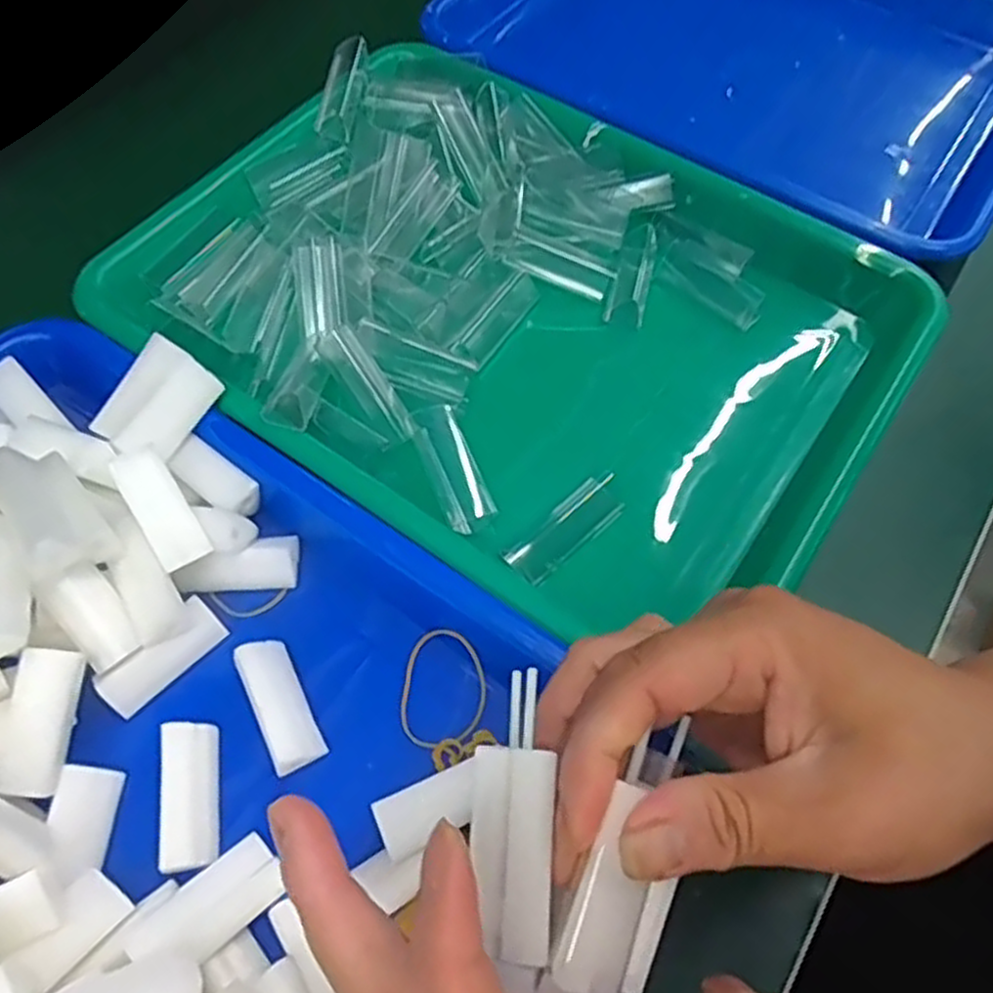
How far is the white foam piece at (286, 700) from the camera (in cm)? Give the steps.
Opposite edges: (256, 642), (304, 767)
Real size ≈ 4.8 cm
Size in pixels = √((304 - 256)² + (767 - 642)²) = 134 px
Focal length ≈ 770 px
Distance = focal length · real size / size in pixels = 770 · 4.8 / 134 = 27.6 cm
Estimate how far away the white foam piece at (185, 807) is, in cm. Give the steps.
Opposite edges: (190, 722), (188, 871)
Real size ≈ 5.0 cm
Size in pixels = √((190 - 188)² + (871 - 722)²) = 149 px
Distance = focal length · real size / size in pixels = 770 · 5.0 / 149 = 25.8 cm
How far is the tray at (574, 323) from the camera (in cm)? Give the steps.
Opposite edges: (152, 213), (800, 581)
Real size ≈ 34.9 cm
Size in pixels = √((800 - 152)² + (581 - 213)²) = 745 px
Distance = focal length · real size / size in pixels = 770 · 34.9 / 745 = 36.1 cm
